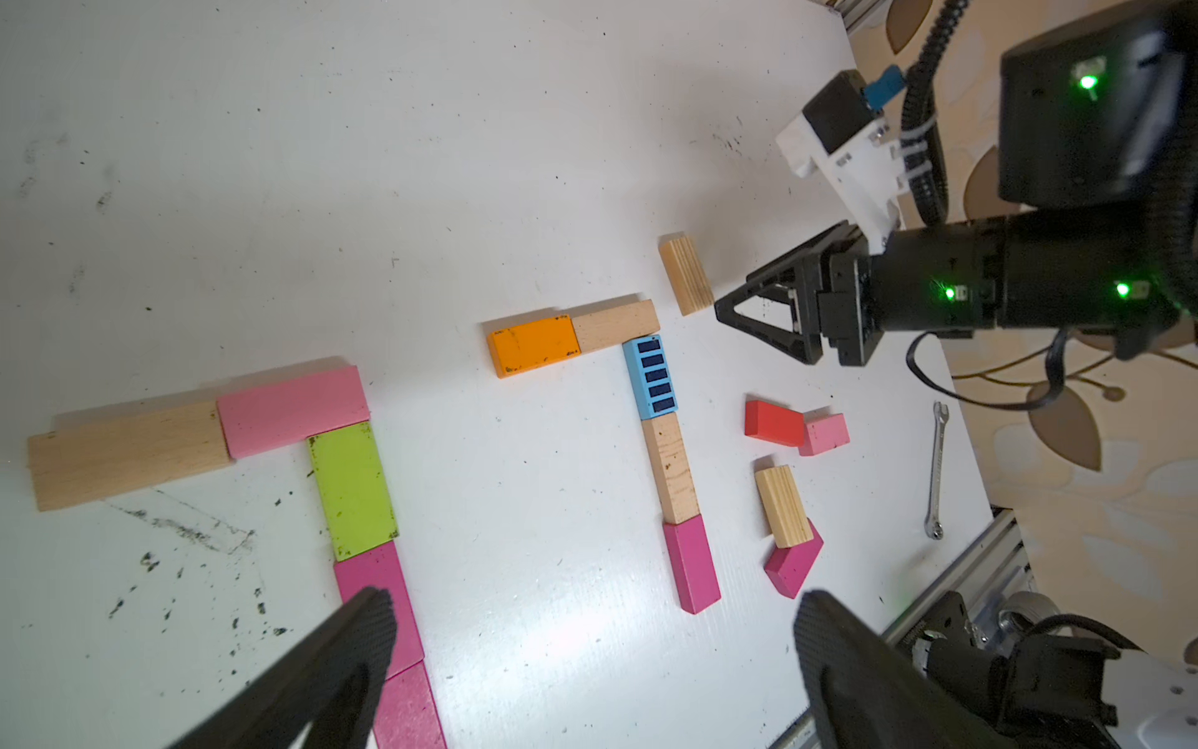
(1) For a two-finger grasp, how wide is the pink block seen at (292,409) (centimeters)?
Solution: Maybe 2.9 cm.
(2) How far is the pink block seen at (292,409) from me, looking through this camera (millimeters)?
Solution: Roughly 208 mm from the viewpoint.
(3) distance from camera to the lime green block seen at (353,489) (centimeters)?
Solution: I'd estimate 21.5 cm.
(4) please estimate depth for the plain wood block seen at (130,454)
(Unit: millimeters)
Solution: About 180 mm.
